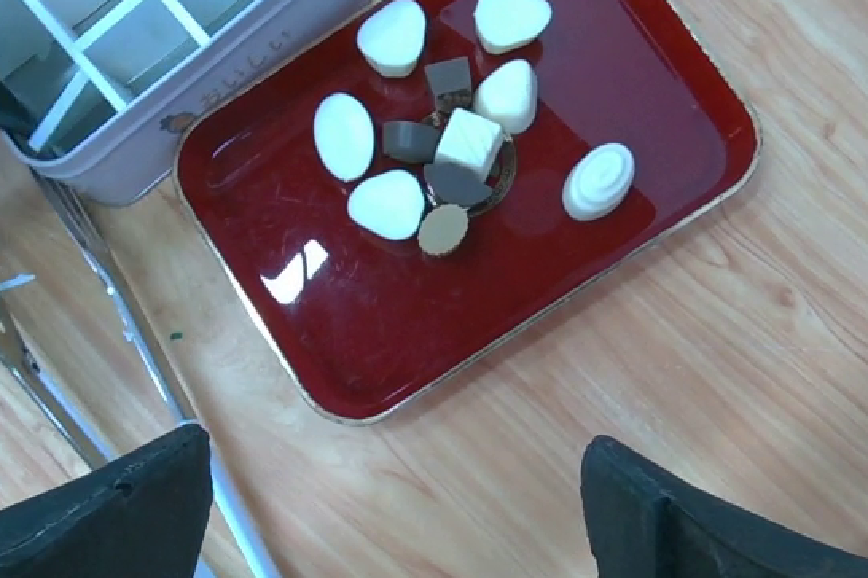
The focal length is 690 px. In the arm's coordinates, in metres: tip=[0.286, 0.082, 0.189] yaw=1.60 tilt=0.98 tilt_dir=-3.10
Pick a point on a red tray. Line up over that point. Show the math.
Red tray: at (422, 304)
Where the gripper would land: (422, 439)
Gap right in the picture ~ 0.001 m
Gap up in the picture ~ 0.064 m
Picture right, in the arm's axes = (cos(yaw), sin(yaw)) = (cos(1.60), sin(1.60)) = (-0.029, 1.000)
Picture up, in the arm's axes = (-sin(yaw), cos(yaw)) = (-1.000, -0.029)
Move = gap right * picture right + gap up * picture up = 0.001 * (-0.029, 1.000) + 0.064 * (-1.000, -0.029) = (-0.064, -0.001) m
Goal = tip + move = (0.286, 0.082) + (-0.064, -0.001) = (0.222, 0.081) m
Distance to move = sqrt((-0.064)**2 + (-0.001)**2) = 0.064 m
Already lined up (within 0.02 m)? 0.064 >= 0.02, so no
